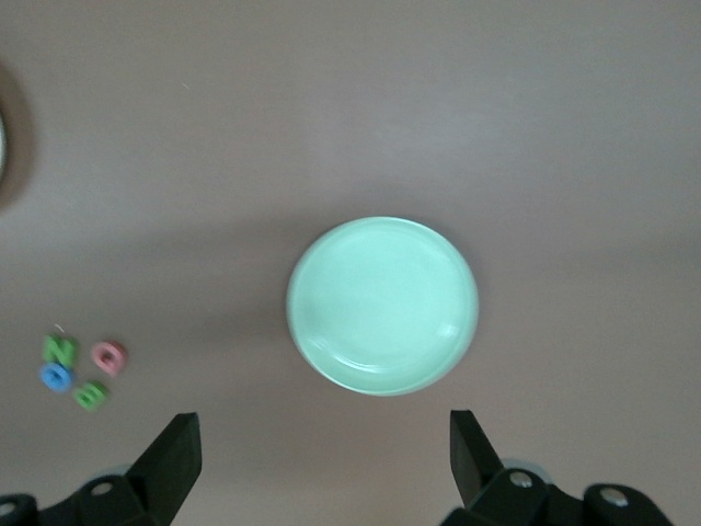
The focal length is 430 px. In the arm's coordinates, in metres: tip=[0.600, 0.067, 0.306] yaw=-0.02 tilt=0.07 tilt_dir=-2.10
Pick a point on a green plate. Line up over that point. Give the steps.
Green plate: at (383, 306)
Going straight down, the gripper lands at: (350, 268)
Error right in the image ~ 0.037 m
Error up in the image ~ -0.042 m
Image right, in the arm's axes = (cos(yaw), sin(yaw)) = (cos(-0.02), sin(-0.02)) = (1.000, -0.020)
Image up, in the arm's axes = (-sin(yaw), cos(yaw)) = (0.020, 1.000)
Move = error right * image right + error up * image up = 0.037 * (1.000, -0.020) + (-0.042) * (0.020, 1.000) = (0.036, -0.043) m
Goal = tip + move = (0.600, 0.067) + (0.036, -0.043) = (0.636, 0.024) m
Length of the move = sqrt(0.036**2 + (-0.043)**2) = 0.056 m
Lined up to begin with (within 0.02 m)? 0.056 >= 0.02, so no
